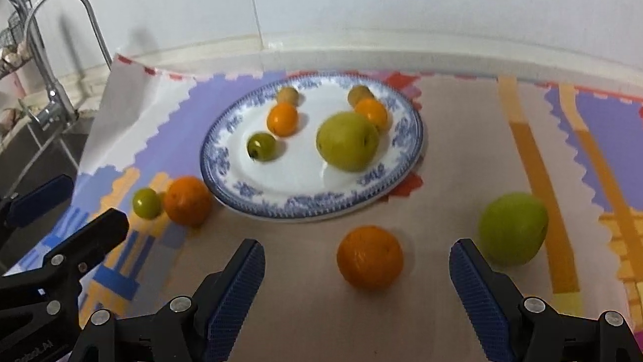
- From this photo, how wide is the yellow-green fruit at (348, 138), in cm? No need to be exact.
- 5 centimeters
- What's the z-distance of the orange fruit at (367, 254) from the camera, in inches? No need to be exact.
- 7 inches
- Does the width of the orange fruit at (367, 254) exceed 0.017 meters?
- yes
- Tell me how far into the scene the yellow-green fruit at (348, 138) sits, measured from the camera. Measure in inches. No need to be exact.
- 9 inches
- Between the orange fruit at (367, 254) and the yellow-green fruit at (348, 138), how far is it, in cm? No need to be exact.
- 10 centimeters
